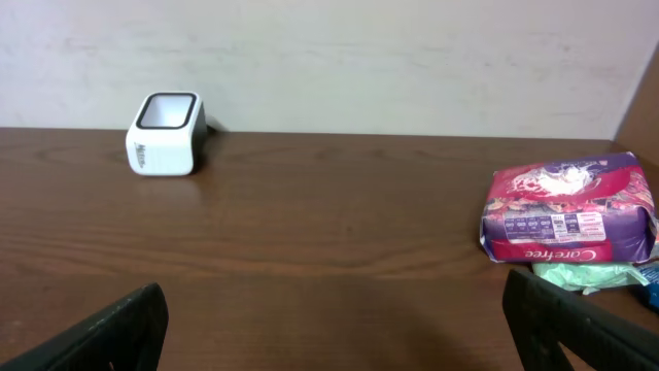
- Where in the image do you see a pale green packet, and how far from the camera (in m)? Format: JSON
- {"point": [582, 275], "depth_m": 0.30}
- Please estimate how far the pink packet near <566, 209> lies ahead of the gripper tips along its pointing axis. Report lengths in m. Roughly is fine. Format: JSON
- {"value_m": 0.18}
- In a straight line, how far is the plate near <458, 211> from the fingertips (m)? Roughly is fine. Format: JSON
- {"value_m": null}
